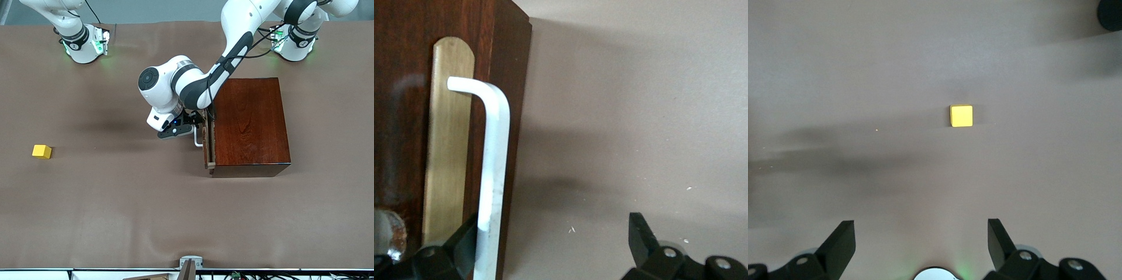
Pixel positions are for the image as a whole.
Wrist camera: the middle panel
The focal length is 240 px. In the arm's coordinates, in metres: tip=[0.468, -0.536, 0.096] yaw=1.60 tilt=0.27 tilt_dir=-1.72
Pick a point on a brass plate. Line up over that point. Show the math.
Brass plate: pixel (448, 163)
Going straight down, the gripper lands at: (589, 186)
Offset right in the picture ≈ -0.067 m
Offset up in the picture ≈ 0.046 m
Picture right, in the arm's axes = (cos(yaw), sin(yaw)) = (cos(1.60), sin(1.60)) = (-0.029, 1.000)
Picture up, in the arm's axes = (-sin(yaw), cos(yaw)) = (-1.000, -0.029)
Move = offset right × picture right + offset up × picture up = -0.067 × (-0.029, 1.000) + 0.046 × (-1.000, -0.029) = (-0.044, -0.068) m
New position = tip + move = (0.468, -0.536) + (-0.044, -0.068) = (0.424, -0.604) m
Distance to move = √((-0.044)² + (-0.068)²) = 0.081 m
Lined up already (within 0.02 m)? 0.081 ≥ 0.02, so no
